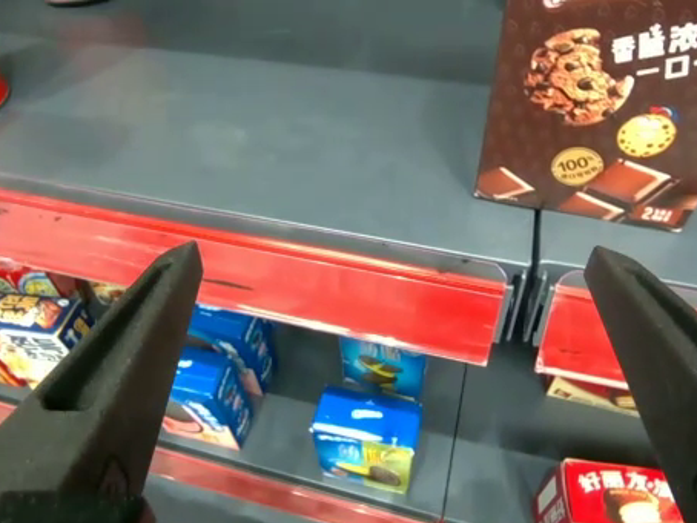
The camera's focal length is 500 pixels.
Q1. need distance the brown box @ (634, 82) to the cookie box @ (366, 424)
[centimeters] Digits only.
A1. 38.0

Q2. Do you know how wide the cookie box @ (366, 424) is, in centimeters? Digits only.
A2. 10.1

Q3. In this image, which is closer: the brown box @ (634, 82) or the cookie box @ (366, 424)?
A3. brown box

